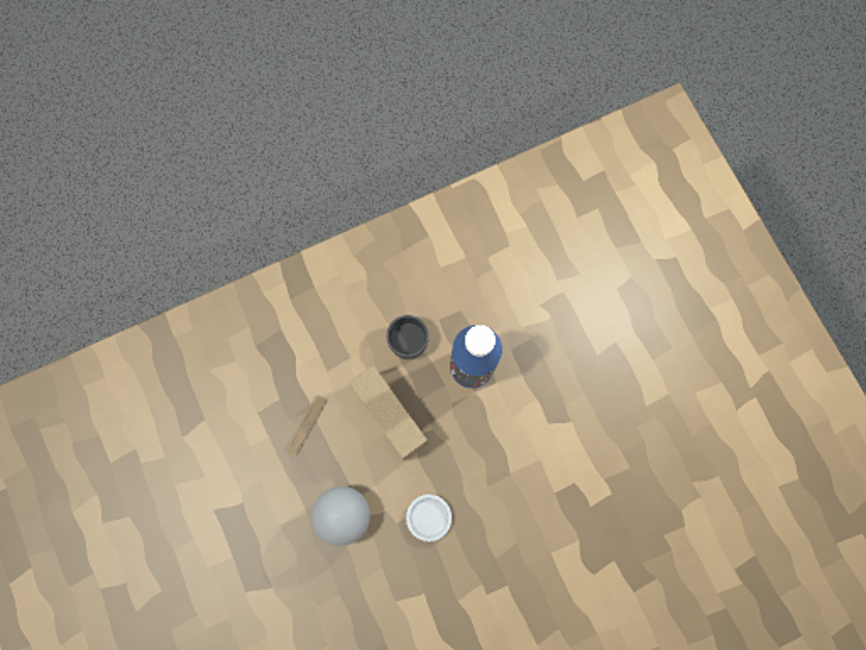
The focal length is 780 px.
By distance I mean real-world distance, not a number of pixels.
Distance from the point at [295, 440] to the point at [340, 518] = 13 cm
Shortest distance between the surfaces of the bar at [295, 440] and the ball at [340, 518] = 6 cm
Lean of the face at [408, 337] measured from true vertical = 90°
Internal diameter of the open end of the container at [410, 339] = 5 cm
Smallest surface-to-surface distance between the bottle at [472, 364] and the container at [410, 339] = 3 cm
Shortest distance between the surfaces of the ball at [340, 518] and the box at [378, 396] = 6 cm
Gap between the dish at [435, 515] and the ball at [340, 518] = 4 cm
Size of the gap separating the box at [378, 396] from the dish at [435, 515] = 5 cm
